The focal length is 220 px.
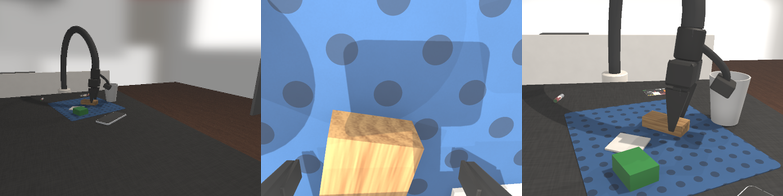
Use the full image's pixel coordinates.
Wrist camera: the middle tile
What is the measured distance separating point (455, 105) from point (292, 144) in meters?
0.09

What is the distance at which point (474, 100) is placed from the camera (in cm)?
11.4

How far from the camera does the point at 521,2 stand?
0.312 ft

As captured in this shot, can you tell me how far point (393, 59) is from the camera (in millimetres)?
97

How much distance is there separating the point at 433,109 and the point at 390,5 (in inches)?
2.13

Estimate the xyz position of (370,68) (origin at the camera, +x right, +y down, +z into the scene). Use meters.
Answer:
(-0.009, -0.013, 0.098)

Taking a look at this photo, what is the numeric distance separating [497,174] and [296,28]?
14.0 cm

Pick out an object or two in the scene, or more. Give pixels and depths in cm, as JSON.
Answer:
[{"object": "block", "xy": [369, 158], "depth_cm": 9.2}]

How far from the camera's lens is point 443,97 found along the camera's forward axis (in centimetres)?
11.0

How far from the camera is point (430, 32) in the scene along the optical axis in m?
0.10

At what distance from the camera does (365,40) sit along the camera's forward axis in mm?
92

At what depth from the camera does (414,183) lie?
13.5 cm

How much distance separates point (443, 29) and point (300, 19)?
6.0cm

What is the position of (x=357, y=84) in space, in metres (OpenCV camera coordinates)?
(-0.016, -0.006, 0.100)

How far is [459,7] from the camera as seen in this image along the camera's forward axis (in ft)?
0.30
